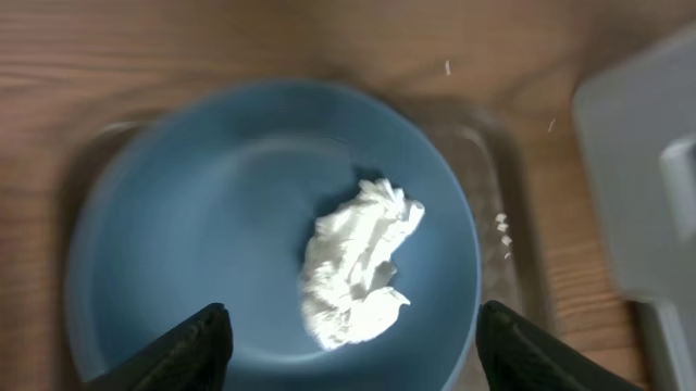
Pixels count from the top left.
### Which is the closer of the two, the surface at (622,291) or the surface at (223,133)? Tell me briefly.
The surface at (223,133), I think.

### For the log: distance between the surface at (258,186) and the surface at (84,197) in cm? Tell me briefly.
Around 10.2 centimetres.

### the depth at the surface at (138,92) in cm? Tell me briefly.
Depth: 22.9 centimetres.

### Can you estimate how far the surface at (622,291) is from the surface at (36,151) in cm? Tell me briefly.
Roughly 40.8 centimetres in a straight line.

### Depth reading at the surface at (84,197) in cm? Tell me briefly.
21.0 centimetres or so.

